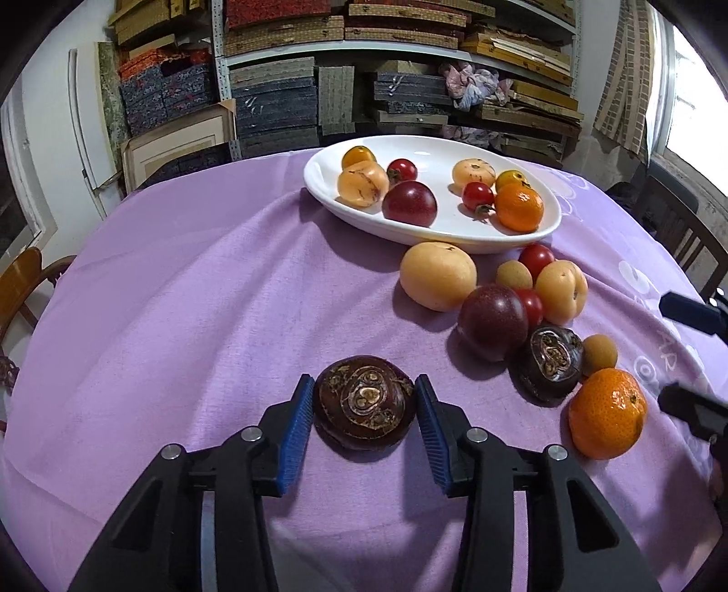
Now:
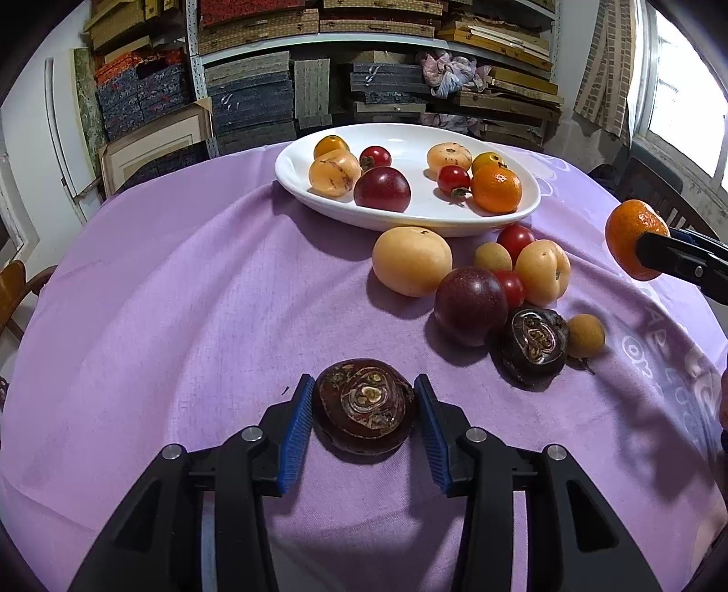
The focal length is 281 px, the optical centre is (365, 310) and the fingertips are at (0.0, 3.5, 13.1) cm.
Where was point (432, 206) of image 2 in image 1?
[456, 222]
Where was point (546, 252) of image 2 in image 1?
[566, 273]
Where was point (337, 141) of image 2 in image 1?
[365, 152]
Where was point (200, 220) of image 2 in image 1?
[226, 222]
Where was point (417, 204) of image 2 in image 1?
[442, 219]
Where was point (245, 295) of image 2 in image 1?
[275, 303]
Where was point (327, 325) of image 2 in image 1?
[354, 335]
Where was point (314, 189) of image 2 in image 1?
[342, 198]
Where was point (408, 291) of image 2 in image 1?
[434, 305]
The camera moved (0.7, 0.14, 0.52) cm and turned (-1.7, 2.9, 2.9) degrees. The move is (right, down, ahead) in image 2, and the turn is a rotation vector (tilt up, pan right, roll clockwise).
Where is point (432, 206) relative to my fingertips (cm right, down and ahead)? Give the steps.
Match in image 1: (456, 222)
Lens distortion: small
Without the rotation = (456, 222) rotated by (1.7, -2.9, -2.9) degrees = (437, 210)
Parallax in x = 437 − 432 = 5 px, too small to triangulate
Estimated depth ≈ 22.3 cm
Right of the camera ≈ 5.7 cm
Down from the camera ≈ -8.8 cm
From the fingertips = (right, down, depth) − fingertips = (5.7, -8.8, 22.3) − (0.0, 3.5, 13.1) = (5.7, -12.3, 9.2) cm
Between the fingers? no
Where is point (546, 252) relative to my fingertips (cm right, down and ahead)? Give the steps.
Match in image 1: (566, 273)
Lens distortion: too large to triangulate
Estimated depth ≈ 14.3 cm
Right of the camera ≈ 11.0 cm
Down from the camera ≈ -3.5 cm
From the fingertips = (right, down, depth) − fingertips = (11.0, -3.5, 14.3) − (0.0, 3.5, 13.1) = (11.0, -7.0, 1.2) cm
Between the fingers? no
